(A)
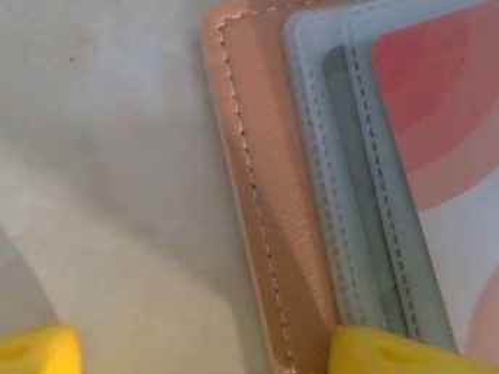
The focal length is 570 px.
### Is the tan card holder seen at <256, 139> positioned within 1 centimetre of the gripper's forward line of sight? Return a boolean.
False

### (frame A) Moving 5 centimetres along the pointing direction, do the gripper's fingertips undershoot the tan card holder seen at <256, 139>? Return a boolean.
False

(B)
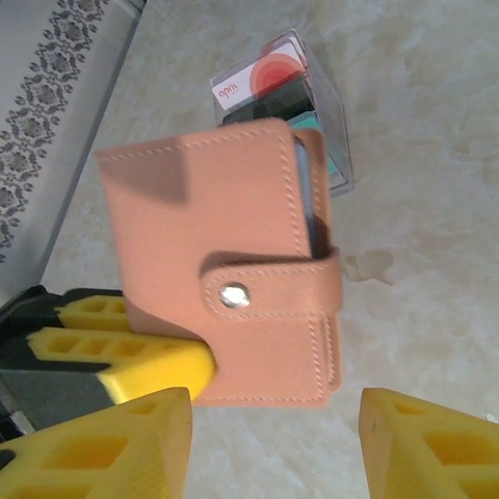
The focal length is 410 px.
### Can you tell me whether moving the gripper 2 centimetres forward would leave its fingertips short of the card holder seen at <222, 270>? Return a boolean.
True

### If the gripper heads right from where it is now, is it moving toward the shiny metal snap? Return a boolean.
False

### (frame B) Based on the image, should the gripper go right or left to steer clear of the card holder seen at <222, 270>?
Right.

